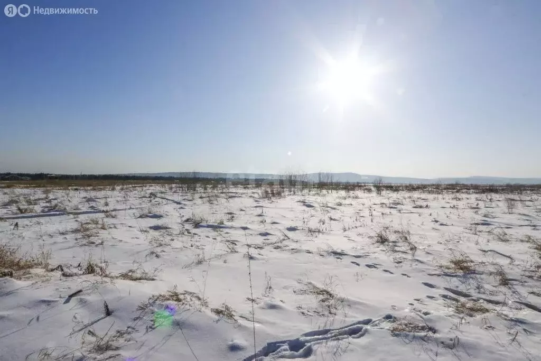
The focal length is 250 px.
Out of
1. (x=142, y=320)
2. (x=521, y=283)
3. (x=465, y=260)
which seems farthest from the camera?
(x=465, y=260)

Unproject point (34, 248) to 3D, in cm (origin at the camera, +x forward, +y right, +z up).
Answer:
(409, -393, -114)

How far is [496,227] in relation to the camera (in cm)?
629

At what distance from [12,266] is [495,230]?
9.21 metres

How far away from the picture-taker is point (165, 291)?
270 cm

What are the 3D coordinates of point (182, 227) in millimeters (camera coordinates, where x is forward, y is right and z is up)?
(5918, -2132, -1133)

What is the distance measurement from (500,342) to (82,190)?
19.8 meters

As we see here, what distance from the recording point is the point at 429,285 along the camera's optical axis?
3.21 meters

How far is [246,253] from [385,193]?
16.1 meters

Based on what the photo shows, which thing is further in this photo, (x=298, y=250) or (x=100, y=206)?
(x=100, y=206)

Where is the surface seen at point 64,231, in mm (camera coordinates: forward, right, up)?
(5215, -4381, -1077)

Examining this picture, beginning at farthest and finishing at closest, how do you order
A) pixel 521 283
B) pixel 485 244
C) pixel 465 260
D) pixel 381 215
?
pixel 381 215 → pixel 485 244 → pixel 465 260 → pixel 521 283

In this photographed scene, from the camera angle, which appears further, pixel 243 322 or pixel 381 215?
pixel 381 215

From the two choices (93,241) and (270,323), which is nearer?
(270,323)

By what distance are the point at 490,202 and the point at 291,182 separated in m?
11.6

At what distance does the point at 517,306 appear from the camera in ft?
8.75

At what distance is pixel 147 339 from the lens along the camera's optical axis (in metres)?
1.98

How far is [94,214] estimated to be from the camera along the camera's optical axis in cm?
730

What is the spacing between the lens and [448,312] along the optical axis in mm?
2547

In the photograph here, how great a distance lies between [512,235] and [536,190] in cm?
2480

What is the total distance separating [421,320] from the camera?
7.86 feet

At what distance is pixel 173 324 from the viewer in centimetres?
217

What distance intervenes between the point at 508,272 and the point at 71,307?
5.42 metres
